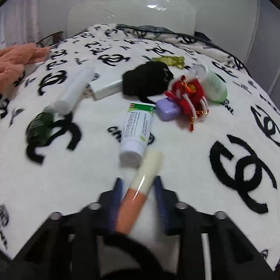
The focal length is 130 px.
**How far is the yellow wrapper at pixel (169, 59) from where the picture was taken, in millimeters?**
It's about 296 millimeters away.

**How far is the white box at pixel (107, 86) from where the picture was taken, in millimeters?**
It's about 202 millimeters away.

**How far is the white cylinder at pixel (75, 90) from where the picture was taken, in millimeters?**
It's about 176 millimeters away.

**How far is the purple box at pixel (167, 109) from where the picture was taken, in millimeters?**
It's about 174 millimeters away.

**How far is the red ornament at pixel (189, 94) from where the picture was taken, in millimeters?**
It's about 154 millimeters away.

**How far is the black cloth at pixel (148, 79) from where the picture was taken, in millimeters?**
It's about 191 millimeters away.

